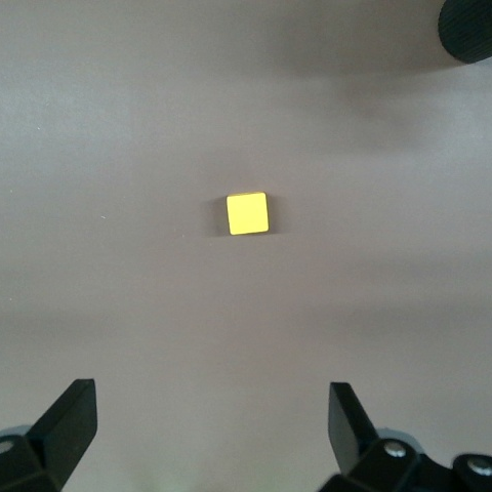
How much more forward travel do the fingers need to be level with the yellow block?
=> 14 in.
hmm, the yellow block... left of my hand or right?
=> Right.
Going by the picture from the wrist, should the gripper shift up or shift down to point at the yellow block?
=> Up.
